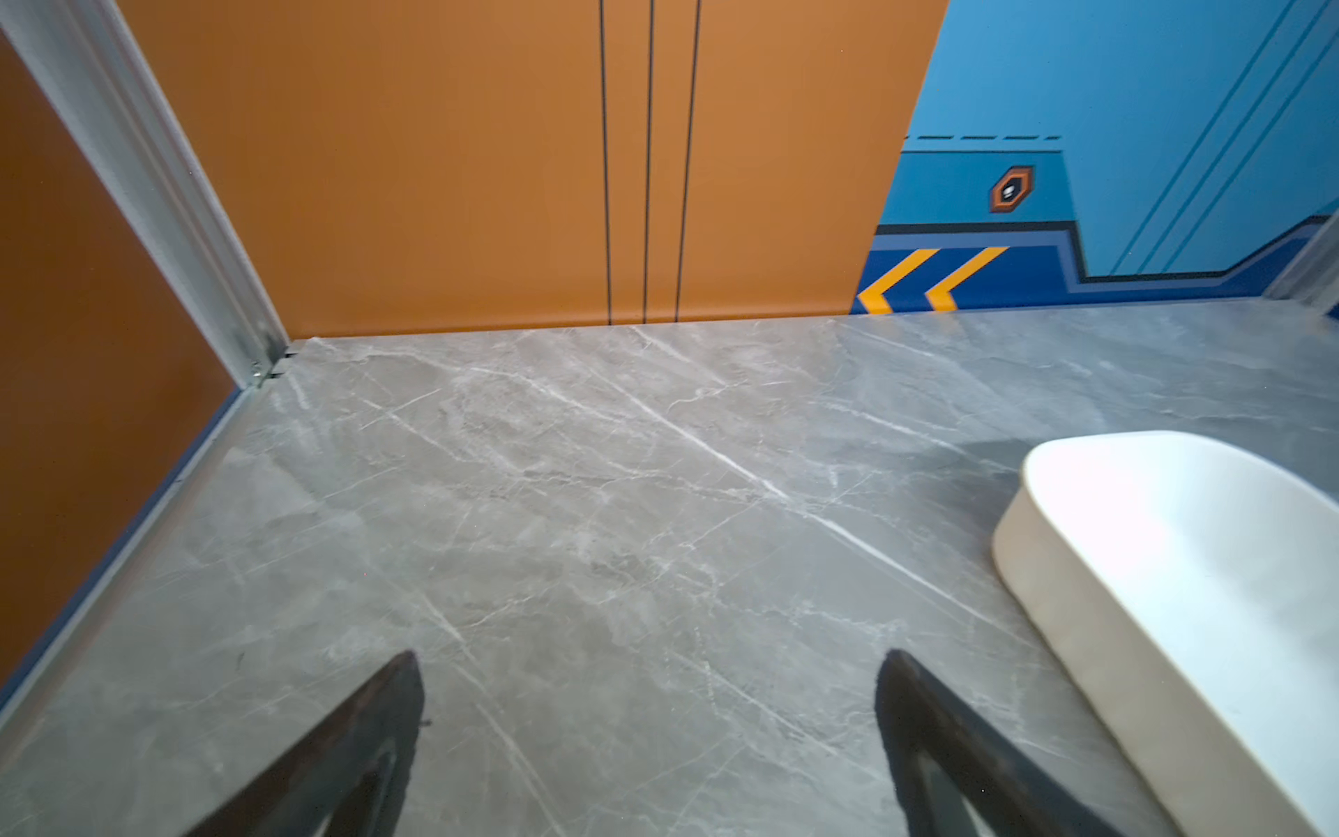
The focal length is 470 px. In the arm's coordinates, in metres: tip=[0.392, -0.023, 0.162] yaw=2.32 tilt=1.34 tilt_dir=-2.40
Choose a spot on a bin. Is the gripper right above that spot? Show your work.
Bin: pixel (1044, 573)
Spot straight below the gripper: below the image
Error right in the image ≈ 0.210 m
Error up in the image ≈ 0.096 m
Image right, in the arm's axes = (cos(yaw), sin(yaw)) = (cos(2.32), sin(2.32)) = (-0.681, 0.732)
Image up, in the arm's axes = (-sin(yaw), cos(yaw)) = (-0.732, -0.681)
Move = error right × image right + error up × image up = 0.210 × (-0.681, 0.732) + 0.096 × (-0.732, -0.681) = (-0.213, 0.088) m
Target = tip + move = (0.392, -0.023) + (-0.213, 0.088) = (0.179, 0.065) m
Length of the move = √((-0.213)² + 0.088²) = 0.230 m
Lined up (within 0.02 m)? 0.230 ≥ 0.02, so no
